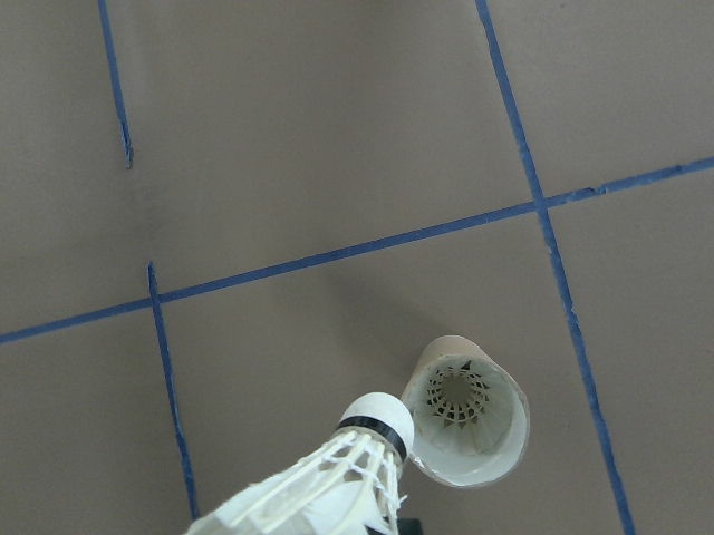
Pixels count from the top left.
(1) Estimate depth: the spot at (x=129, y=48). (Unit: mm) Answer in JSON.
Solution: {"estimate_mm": 571}
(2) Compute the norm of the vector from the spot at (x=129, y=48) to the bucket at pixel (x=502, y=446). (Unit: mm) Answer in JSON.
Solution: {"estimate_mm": 554}
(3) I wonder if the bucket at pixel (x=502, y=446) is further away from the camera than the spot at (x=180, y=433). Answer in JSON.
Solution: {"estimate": false}
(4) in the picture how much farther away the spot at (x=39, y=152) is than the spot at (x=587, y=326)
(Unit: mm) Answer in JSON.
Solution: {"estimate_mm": 105}
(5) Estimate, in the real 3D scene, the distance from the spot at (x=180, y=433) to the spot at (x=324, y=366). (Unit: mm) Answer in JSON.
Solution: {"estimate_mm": 164}
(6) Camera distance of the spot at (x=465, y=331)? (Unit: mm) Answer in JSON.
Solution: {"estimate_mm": 492}
